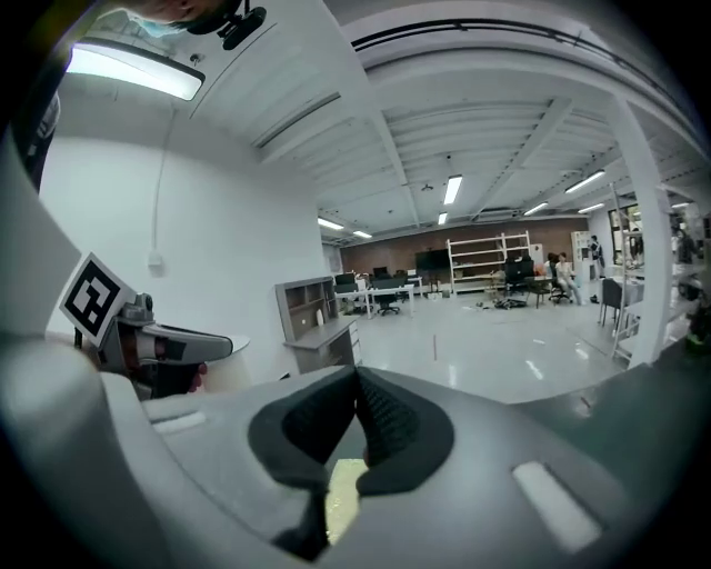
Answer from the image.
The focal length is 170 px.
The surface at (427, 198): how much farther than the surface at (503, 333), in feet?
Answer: 4.6 feet
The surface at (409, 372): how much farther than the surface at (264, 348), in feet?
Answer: 1.6 feet
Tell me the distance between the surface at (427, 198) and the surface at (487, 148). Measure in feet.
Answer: 6.4 feet
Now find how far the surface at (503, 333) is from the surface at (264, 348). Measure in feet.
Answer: 11.3 feet
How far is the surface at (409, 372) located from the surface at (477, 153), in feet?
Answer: 11.0 feet
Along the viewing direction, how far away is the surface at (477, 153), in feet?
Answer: 6.1 feet
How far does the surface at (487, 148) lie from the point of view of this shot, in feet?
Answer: 5.6 feet
